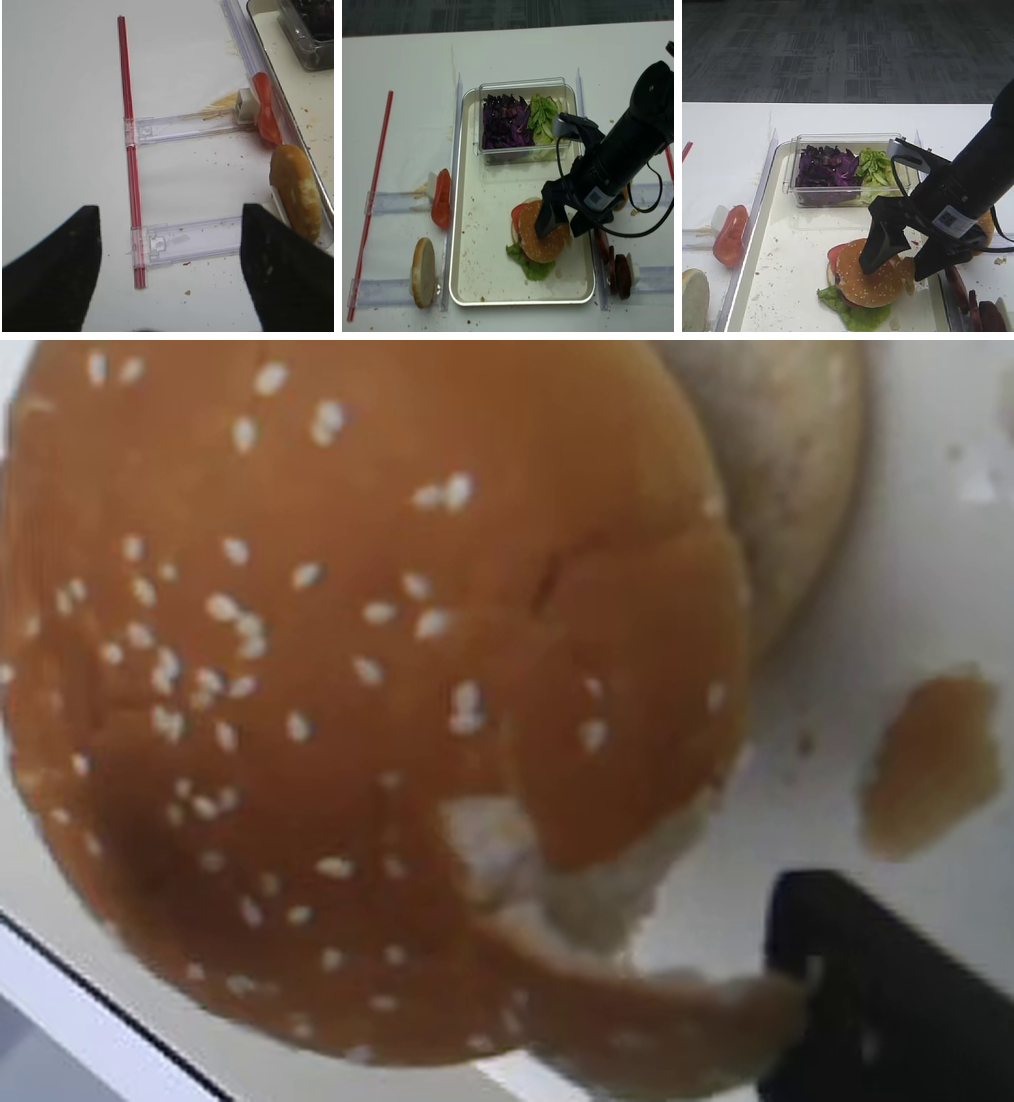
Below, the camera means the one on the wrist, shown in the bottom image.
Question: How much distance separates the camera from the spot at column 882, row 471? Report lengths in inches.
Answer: Close to 5.6 inches.

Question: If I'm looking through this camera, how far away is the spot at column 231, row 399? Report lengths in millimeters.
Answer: 111 millimeters or so.

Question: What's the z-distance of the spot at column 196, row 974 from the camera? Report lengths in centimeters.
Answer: The spot at column 196, row 974 sits about 13.8 centimeters away.

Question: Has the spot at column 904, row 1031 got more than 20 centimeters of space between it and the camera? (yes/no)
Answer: No

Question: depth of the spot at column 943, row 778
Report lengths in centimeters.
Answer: Roughly 15.2 centimeters.

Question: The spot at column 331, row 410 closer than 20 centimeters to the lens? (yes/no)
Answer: Yes

